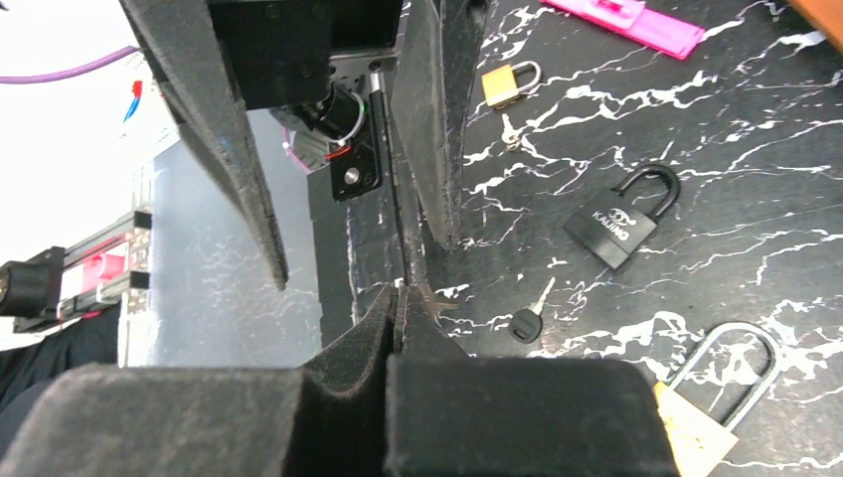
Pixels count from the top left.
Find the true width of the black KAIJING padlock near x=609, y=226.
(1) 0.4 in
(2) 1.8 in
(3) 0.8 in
2
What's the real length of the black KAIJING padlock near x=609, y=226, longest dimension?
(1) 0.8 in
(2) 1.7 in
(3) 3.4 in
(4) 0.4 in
3
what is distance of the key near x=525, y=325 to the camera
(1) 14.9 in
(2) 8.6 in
1
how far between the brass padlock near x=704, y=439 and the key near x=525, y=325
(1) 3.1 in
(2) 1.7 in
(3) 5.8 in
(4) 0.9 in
3
